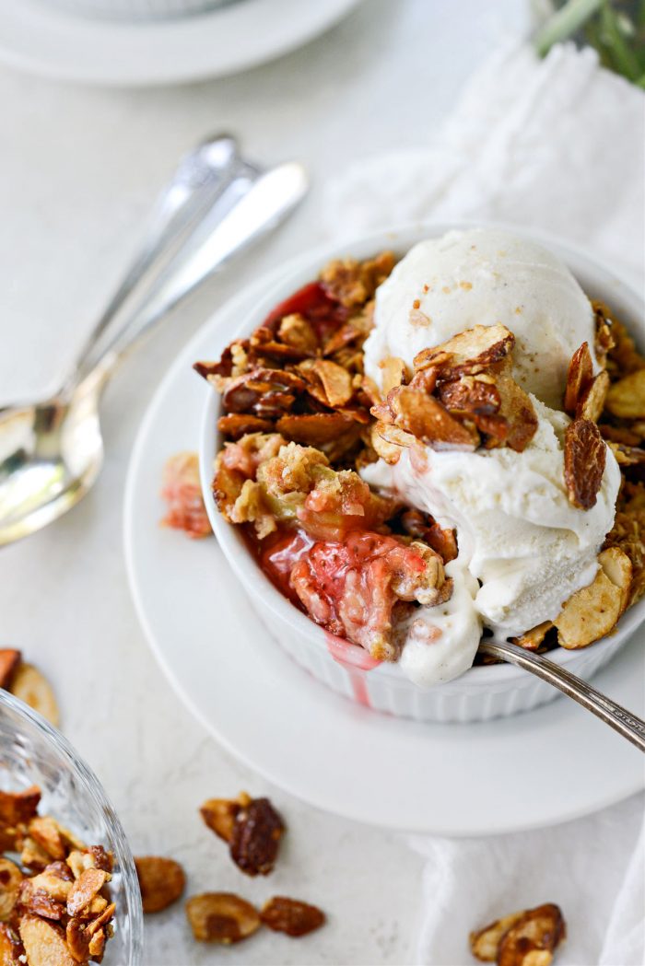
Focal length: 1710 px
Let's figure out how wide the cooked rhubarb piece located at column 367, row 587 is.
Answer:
2.7 centimeters
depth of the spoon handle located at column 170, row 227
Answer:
47.9 centimeters
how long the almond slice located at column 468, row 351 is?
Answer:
2.2 centimeters
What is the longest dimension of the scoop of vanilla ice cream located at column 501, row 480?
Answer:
8.4 centimeters
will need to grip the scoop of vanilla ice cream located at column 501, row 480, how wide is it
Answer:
5.2 centimeters
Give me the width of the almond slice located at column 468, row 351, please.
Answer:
0.9 centimeters
